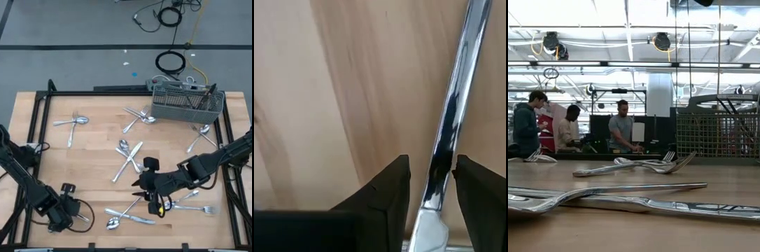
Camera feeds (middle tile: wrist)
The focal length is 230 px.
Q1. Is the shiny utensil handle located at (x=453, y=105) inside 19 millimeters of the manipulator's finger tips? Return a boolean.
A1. false

